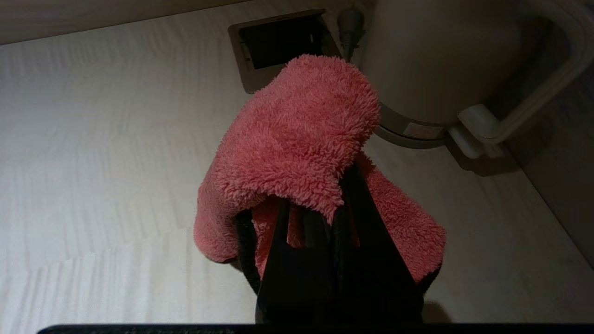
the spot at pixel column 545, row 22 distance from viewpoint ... 20.8 cm.
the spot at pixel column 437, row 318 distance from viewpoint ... 27.0 cm.
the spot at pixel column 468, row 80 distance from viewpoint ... 25.7 cm.
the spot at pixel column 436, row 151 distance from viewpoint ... 35.0 cm.
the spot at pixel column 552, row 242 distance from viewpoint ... 30.1 cm.
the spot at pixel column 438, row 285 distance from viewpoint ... 28.4 cm.
